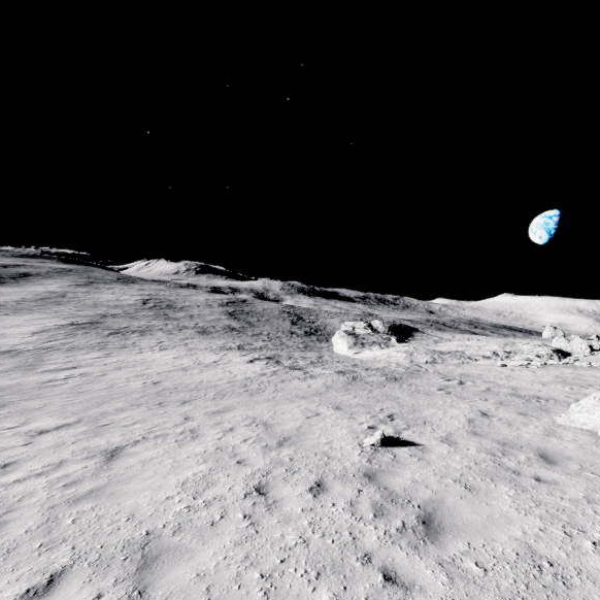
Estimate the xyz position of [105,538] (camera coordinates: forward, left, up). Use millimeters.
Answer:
(4703, 2843, -3500)

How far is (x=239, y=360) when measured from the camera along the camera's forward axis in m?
27.8

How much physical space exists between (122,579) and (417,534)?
3.92m

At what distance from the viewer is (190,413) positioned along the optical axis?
11277 millimetres

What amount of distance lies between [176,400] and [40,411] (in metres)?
4.58

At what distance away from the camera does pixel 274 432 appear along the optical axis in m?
9.34

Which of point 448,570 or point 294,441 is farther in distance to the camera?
point 294,441

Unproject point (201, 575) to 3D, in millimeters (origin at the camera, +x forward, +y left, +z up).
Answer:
(3995, 1216, -3403)

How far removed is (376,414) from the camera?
11065 mm

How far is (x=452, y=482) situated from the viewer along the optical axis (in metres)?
6.27

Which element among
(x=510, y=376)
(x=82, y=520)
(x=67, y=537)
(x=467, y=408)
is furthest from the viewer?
(x=510, y=376)

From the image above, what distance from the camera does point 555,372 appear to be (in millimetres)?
20890

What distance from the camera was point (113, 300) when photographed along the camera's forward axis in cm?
7389

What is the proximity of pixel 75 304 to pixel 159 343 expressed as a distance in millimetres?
39089

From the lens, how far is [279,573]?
13.2 feet

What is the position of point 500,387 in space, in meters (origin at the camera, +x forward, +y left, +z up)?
(15.82, -9.41, -4.15)

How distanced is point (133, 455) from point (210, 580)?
4.82m

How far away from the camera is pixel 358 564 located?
416 centimetres

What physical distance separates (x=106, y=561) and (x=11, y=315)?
204 feet

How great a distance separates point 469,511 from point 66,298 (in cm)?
8453

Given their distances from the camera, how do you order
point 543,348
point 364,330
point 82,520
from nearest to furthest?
1. point 82,520
2. point 543,348
3. point 364,330

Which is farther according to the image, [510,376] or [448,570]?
[510,376]

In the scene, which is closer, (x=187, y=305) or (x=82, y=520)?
(x=82, y=520)
